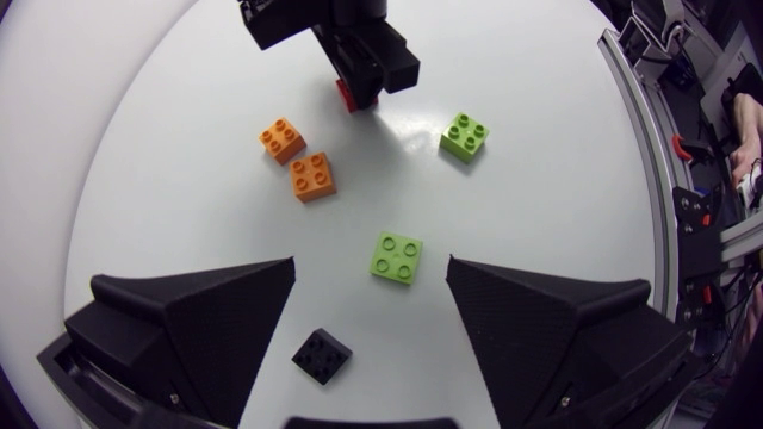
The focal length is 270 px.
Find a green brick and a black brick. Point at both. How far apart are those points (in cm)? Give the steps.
Green brick: pixel (396, 255), depth ~ 18.4 cm
Black brick: pixel (323, 356), depth ~ 16.5 cm
Offset across the image ~ 8.8 cm
Depth offset = 18.4 - 16.5 = 1.9 cm
Distance = sqrt(offset across the image**2 + depth offset**2) = sqrt(8.8**2 + 1.9**2) = 9.0 cm
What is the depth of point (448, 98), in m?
0.249
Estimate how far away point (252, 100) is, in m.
0.278
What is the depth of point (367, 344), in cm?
18.2
